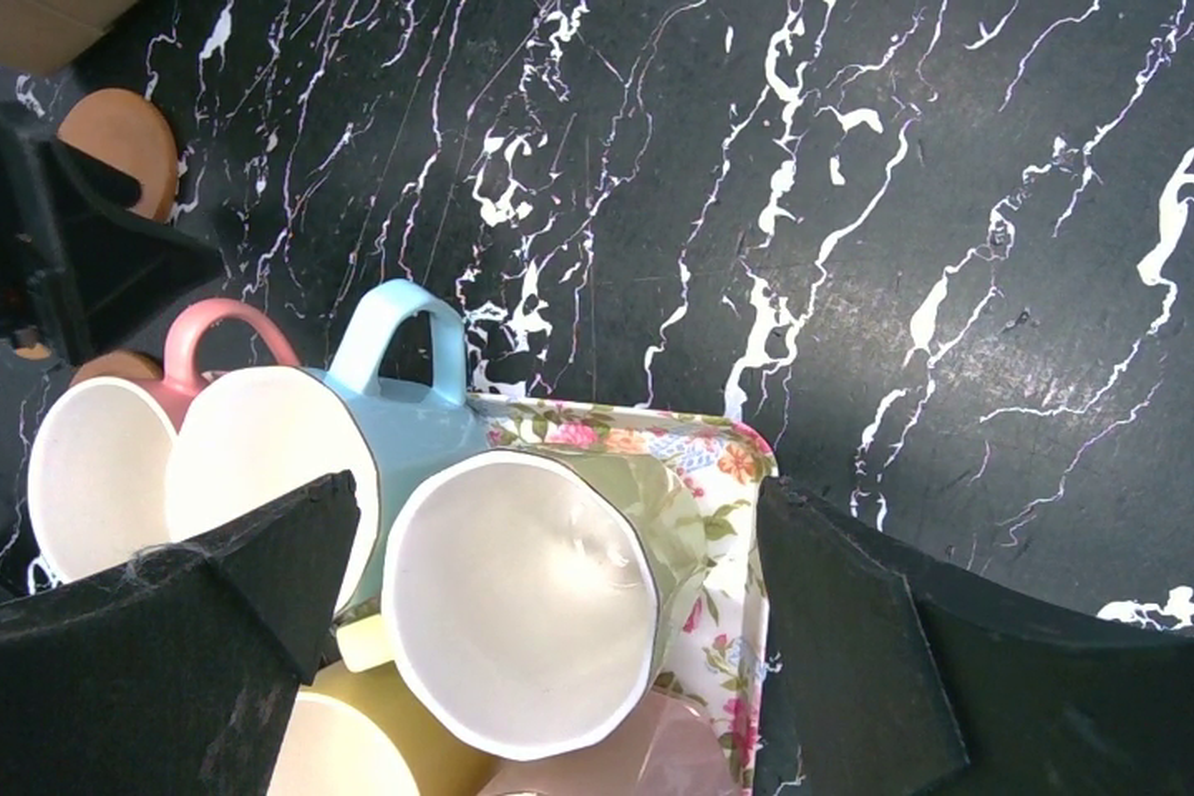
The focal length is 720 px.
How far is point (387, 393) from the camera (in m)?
0.248
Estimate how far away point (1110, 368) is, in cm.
24.3
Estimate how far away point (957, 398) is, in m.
0.259
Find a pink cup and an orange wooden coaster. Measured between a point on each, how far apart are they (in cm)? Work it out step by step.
Pink cup: at (110, 423), depth ≈ 26.6 cm
Orange wooden coaster: at (115, 128), depth ≈ 38.5 cm
Gap in the image plane ≈ 17.5 cm
Depth gap = 38.5 - 26.6 = 11.9 cm
Straight-line distance = sqrt(gap in the image plane^2 + depth gap^2) = sqrt(17.5^2 + 11.9^2) = 21.2 cm
